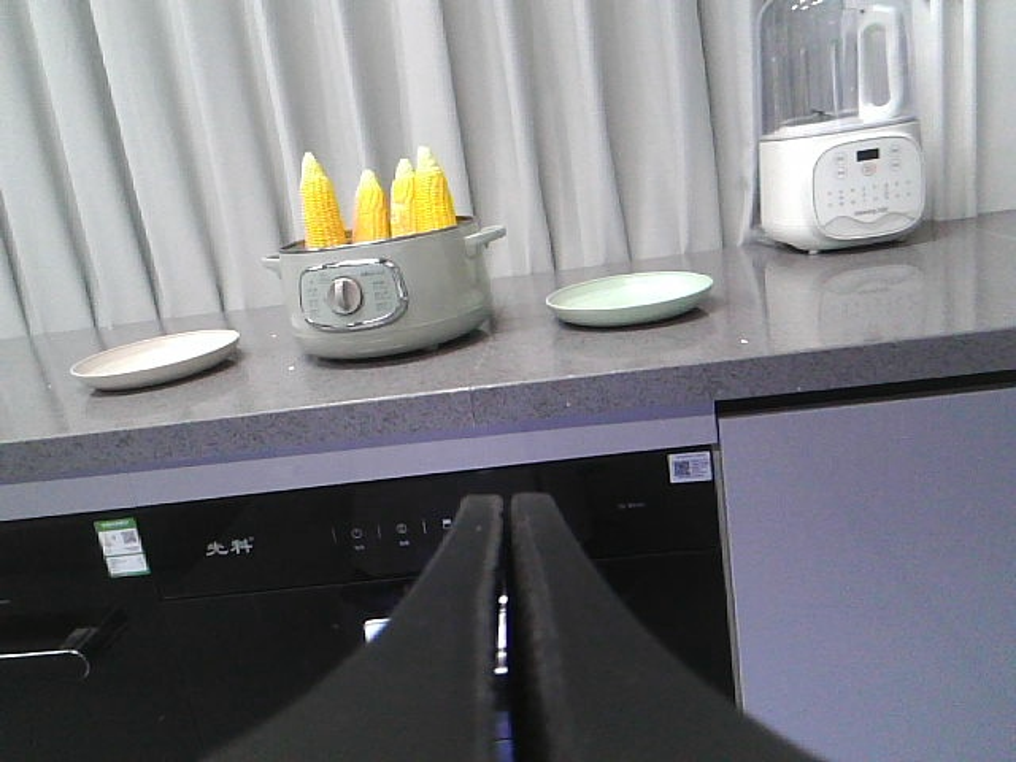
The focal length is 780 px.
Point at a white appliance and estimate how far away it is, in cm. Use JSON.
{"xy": [842, 159], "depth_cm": 107.4}
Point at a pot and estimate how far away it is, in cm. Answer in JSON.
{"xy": [410, 292], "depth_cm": 85.6}
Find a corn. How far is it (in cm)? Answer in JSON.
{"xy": [323, 218], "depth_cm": 96.3}
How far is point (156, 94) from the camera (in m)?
1.347
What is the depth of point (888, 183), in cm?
108.0
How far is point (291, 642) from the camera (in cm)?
85.5
